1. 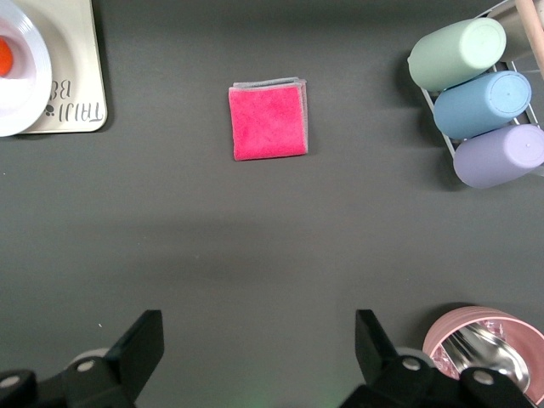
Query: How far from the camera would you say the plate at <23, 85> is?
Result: The plate at <23, 85> sits 553 millimetres from the camera.
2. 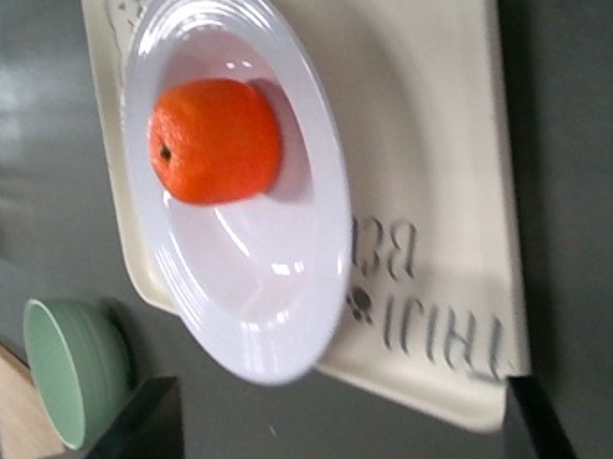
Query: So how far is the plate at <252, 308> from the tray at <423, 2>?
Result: As the crow flies, the plate at <252, 308> to the tray at <423, 2> is 201 millimetres.
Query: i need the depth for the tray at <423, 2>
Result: The estimated depth of the tray at <423, 2> from the camera is 275 millimetres.
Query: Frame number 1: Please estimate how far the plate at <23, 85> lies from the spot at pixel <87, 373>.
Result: Straight-line distance, the plate at <23, 85> to the spot at pixel <87, 373>: 634 millimetres.
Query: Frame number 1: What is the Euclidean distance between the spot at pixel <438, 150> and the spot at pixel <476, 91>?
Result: A string stretched from the spot at pixel <438, 150> to the spot at pixel <476, 91> would measure 160 millimetres.
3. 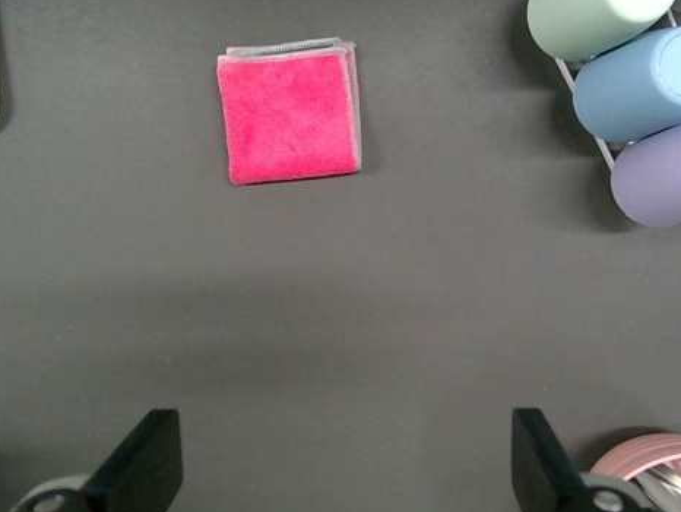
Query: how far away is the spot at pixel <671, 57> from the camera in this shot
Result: The spot at pixel <671, 57> has a depth from the camera of 342 millimetres.
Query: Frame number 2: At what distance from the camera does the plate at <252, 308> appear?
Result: The plate at <252, 308> has a depth from the camera of 401 millimetres.
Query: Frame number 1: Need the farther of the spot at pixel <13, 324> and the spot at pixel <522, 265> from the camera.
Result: Between the spot at pixel <522, 265> and the spot at pixel <13, 324>, the one that lies farther from the camera is the spot at pixel <13, 324>.
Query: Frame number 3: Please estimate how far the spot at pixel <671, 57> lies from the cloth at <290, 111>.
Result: The actual distance between the spot at pixel <671, 57> and the cloth at <290, 111> is close to 303 millimetres.
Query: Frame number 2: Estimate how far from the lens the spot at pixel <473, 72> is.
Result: The distance between the lens and the spot at pixel <473, 72> is 262 millimetres.
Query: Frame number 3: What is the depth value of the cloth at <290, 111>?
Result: The cloth at <290, 111> has a depth from the camera of 504 millimetres.
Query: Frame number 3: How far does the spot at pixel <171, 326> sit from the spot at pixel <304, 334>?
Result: The segment joining the spot at pixel <304, 334> and the spot at pixel <171, 326> has a length of 132 millimetres.
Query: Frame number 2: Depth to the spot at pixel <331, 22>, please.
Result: The spot at pixel <331, 22> appears at a camera distance of 325 millimetres.
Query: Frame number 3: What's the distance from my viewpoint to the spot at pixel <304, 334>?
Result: The picture puts the spot at pixel <304, 334> at a depth of 565 millimetres.
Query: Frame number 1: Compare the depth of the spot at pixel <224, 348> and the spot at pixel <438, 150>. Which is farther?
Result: Of the spot at pixel <224, 348> and the spot at pixel <438, 150>, the one sitting further away is the spot at pixel <224, 348>.
